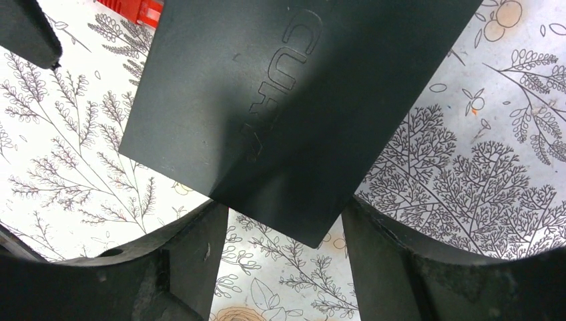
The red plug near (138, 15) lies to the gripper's left.
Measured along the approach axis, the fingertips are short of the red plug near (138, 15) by 4cm.
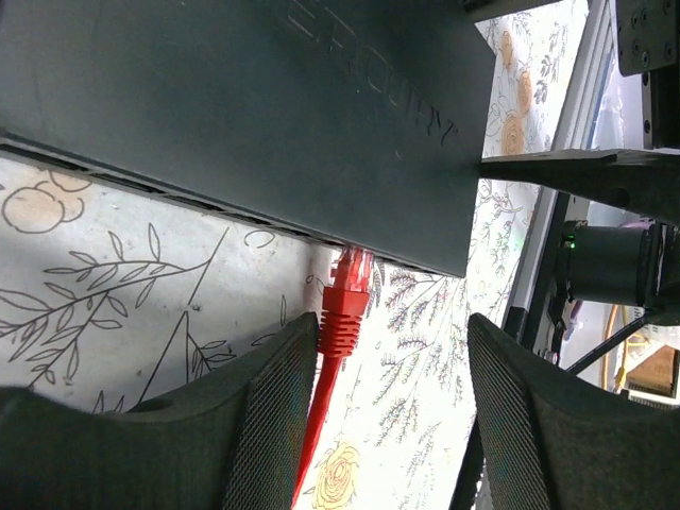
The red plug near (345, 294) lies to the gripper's left.
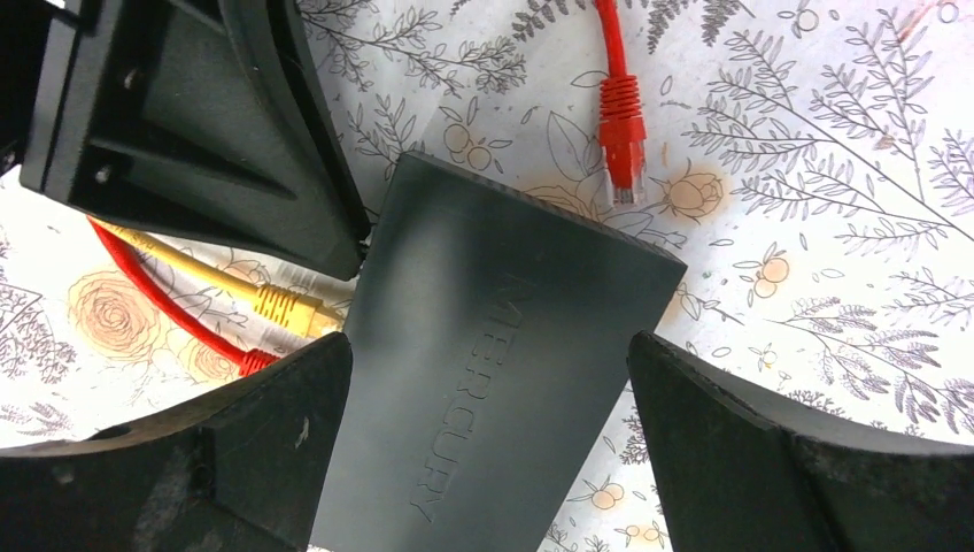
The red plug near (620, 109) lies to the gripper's right.
